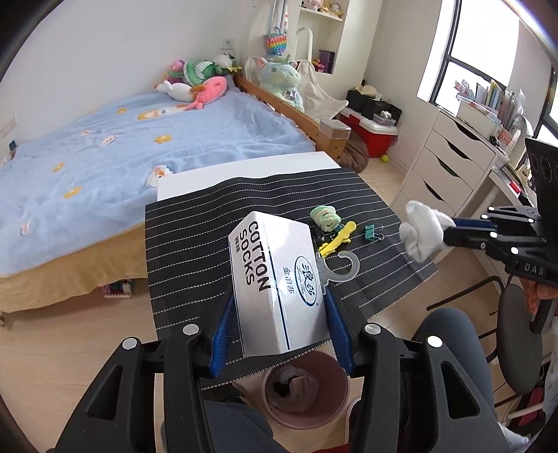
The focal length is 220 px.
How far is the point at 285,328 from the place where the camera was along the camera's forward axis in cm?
7.9

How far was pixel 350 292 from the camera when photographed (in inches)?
10.37

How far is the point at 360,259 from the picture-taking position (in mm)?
300

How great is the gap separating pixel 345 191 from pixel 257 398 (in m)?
0.618

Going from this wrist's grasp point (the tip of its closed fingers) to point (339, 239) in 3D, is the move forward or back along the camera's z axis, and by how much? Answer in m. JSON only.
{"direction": "forward", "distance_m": 0.163}

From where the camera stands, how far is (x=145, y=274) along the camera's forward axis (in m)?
0.555

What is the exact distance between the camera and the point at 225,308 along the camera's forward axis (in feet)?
0.294

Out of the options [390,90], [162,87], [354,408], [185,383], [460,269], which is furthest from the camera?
[390,90]

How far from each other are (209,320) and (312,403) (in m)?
0.631

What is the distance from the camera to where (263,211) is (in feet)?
1.088

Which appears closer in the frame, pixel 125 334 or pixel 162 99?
pixel 125 334

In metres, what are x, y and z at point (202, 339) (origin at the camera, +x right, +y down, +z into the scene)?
(-0.031, 0.040, 0.072)

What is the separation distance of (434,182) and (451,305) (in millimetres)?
632

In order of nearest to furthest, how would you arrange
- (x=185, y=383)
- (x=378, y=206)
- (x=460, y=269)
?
(x=185, y=383)
(x=378, y=206)
(x=460, y=269)

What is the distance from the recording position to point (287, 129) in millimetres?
598

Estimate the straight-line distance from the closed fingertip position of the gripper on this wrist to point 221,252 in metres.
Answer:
0.167

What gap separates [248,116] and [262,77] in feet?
1.661

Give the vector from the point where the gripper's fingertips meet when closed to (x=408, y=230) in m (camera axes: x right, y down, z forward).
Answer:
(0.096, -0.039, 0.012)

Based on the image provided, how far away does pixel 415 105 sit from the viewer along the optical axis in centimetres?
118.0

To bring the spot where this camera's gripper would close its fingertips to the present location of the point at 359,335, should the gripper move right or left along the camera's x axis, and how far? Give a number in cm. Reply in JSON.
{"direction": "right", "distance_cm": 3.1}

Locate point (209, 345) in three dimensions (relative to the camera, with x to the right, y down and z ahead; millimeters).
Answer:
(-27, 41, 69)

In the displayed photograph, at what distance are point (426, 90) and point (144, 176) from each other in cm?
189.0

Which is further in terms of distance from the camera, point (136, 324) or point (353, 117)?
point (353, 117)

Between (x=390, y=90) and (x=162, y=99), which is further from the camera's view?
(x=390, y=90)

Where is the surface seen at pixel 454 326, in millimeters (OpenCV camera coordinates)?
(290, 152, 249)

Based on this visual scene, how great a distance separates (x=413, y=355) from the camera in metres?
0.061

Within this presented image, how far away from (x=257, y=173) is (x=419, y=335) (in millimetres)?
438
